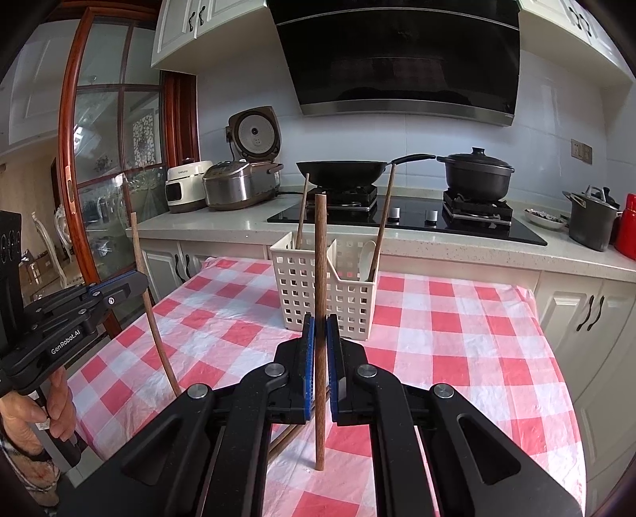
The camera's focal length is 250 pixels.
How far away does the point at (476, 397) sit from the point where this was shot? 23.7 cm
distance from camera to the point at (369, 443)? 21.2 cm
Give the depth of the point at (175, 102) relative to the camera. 107.4 cm
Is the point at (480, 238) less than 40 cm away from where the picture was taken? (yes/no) no
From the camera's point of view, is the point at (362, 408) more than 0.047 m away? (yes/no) yes
